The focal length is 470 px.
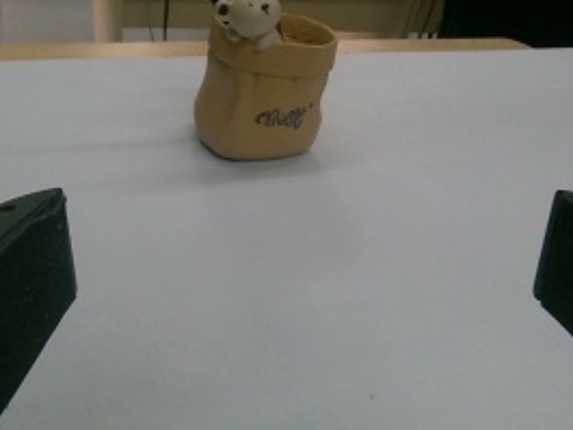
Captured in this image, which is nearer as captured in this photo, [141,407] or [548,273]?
[548,273]

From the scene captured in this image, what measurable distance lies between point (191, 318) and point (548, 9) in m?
1.513

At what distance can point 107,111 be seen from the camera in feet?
1.057

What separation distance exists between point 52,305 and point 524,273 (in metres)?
0.246

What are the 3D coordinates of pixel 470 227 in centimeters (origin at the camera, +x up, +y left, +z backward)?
(-0.8, -10.8, -28.5)

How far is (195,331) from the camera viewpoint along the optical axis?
0.623 ft

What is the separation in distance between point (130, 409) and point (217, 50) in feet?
0.642

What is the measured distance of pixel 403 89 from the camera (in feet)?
1.483

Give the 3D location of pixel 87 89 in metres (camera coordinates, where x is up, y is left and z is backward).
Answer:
(0.095, 0.151, -0.343)

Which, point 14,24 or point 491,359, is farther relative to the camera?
point 14,24

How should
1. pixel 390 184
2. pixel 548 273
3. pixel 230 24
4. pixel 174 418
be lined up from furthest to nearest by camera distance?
pixel 390 184 > pixel 230 24 > pixel 174 418 > pixel 548 273

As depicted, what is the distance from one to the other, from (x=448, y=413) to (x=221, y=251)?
11.9 cm

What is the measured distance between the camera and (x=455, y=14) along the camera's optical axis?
5.139 feet

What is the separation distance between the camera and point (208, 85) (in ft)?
0.932

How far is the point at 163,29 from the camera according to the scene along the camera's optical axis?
1.527m

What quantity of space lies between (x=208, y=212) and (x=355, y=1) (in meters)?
1.794

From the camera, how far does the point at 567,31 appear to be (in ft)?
4.300

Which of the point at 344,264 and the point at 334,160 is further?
the point at 334,160

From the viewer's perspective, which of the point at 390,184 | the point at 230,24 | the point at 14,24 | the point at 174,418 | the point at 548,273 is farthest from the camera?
the point at 14,24

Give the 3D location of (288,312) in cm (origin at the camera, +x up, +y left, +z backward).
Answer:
(-4.2, 0.0, -20.8)

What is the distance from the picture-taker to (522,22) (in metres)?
1.410

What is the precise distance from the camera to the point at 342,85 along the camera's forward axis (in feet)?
1.422

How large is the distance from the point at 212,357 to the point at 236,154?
0.466ft
